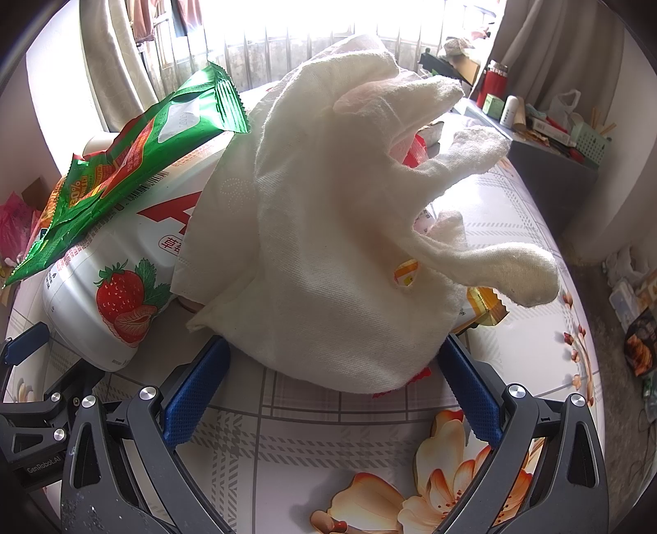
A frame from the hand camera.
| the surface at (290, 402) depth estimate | 10 cm. |
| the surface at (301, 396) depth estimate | 10 cm. |
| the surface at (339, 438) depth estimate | 9 cm. |
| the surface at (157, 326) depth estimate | 11 cm. |
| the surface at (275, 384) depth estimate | 10 cm. |
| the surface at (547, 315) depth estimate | 11 cm. |
